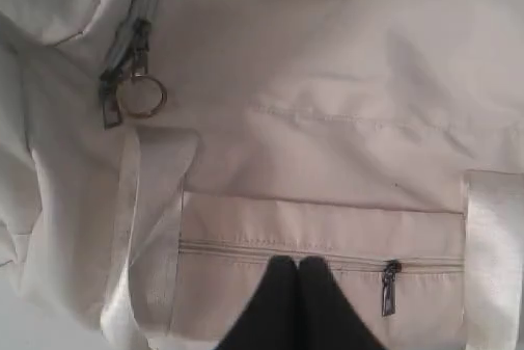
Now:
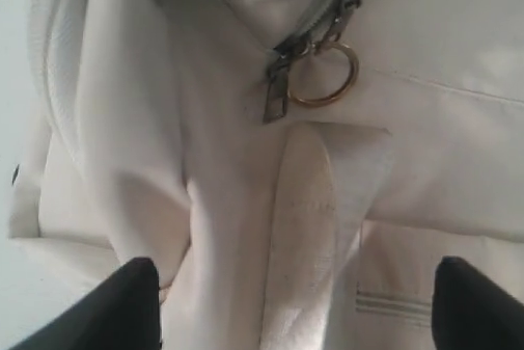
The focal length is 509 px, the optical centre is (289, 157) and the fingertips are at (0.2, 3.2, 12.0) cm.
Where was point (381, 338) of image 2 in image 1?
[198, 268]
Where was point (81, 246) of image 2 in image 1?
out of view
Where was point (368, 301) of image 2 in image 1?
[189, 246]
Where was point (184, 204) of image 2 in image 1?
[30, 164]
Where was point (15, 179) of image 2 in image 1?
out of view
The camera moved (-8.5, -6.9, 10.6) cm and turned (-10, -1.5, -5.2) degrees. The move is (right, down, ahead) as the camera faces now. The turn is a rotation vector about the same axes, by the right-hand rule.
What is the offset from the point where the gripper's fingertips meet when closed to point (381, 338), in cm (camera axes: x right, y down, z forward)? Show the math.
Match in image 1: (198, 268)
Lens distortion: small
With the camera's turn undone = (198, 268) rotated by (10, 1.5, 5.2) degrees = (208, 169)
Disparity in x = 208 − 381 = -173 px
Pixels from centre = 208 − 289 = -81 px
Depth = (focal length × move right − pixels from centre × move ahead) ÷ disparity = (509 × (-8.5) − (-81) × 10.6) ÷ (-173) = (-4326.5 − (-858.6)) ÷ (-173) = -3467.9 ÷ (-173) = 20.0 cm
Right of the camera = (x − centre x) × depth ÷ focal length = (381 − 289) × 20.0 ÷ 509 = 3.6 cm
Down from the camera = (y − centre y) × depth ÷ focal length = (338 − 157) × 20.0 ÷ 509 = 7.1 cm
Offset = (right, down, depth) − fingertips = (3.6, 7.1, 20.0) − (0.2, 3.2, 12.0) = (3.4, 3.9, 8.0) cm
Between the fingers? no
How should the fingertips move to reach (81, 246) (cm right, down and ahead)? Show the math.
Match in image 1: out of view, so can't triangulate
Depth ≈ 25.0 cm
Right of the camera = (x − centre x) × depth ÷ focal length = (81 − 289) × 25.0 ÷ 509 = -10.2 cm
Down from the camera = (y − centre y) × depth ÷ focal length = (246 − 157) × 25.0 ÷ 509 = 4.4 cm
Offset = (right, down, depth) − fingertips = (-10.2, 4.4, 25.0) − (0.2, 3.2, 12.0) = (-10.4, 1.2, 13.0) cm
Between the fingers? no
